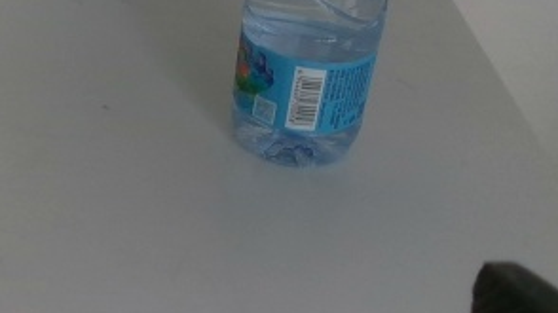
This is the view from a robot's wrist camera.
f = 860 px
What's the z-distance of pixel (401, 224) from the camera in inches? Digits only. 16
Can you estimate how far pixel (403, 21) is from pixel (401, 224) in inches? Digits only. 9
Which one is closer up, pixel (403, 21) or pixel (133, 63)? pixel (133, 63)
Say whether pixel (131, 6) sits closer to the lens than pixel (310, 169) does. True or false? false
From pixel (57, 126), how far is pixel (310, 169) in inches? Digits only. 5
